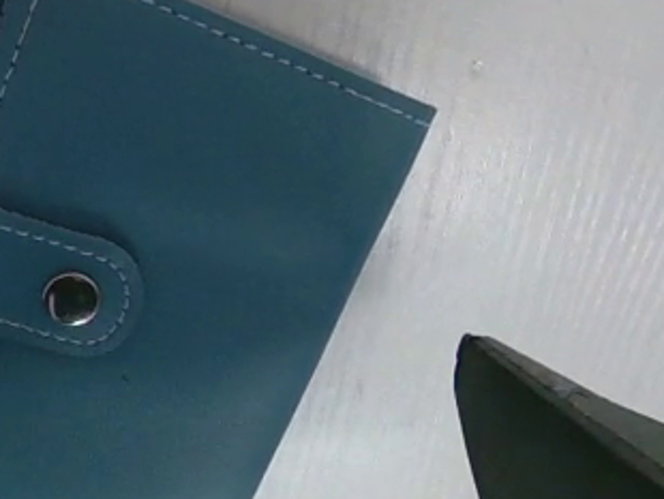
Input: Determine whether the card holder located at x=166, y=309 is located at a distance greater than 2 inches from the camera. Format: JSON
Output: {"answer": true}
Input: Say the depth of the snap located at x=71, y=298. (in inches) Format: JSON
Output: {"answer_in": 5.6}
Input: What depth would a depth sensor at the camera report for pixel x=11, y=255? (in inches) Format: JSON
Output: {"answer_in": 5.4}
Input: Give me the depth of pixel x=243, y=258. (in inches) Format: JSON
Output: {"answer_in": 6.0}
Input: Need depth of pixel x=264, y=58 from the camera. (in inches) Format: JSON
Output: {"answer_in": 5.6}
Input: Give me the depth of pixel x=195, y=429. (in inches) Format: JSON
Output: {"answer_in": 6.3}
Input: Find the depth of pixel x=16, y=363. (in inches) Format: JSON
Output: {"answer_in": 5.7}
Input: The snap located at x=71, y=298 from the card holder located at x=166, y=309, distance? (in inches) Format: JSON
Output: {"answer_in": 0.7}
